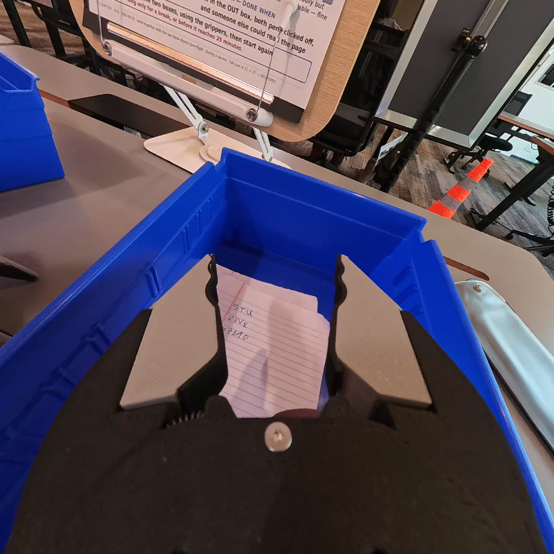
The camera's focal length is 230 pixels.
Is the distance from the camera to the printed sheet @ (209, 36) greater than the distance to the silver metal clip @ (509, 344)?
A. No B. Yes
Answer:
A. No
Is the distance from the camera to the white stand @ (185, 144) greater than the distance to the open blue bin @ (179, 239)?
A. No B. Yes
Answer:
B. Yes
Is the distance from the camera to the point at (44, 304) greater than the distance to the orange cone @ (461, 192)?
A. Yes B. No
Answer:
B. No
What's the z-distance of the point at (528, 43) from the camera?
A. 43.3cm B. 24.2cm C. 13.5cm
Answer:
A. 43.3cm
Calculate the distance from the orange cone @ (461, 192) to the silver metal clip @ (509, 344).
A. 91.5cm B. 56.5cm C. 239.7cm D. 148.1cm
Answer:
D. 148.1cm
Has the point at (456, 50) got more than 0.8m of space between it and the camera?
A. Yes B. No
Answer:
B. No
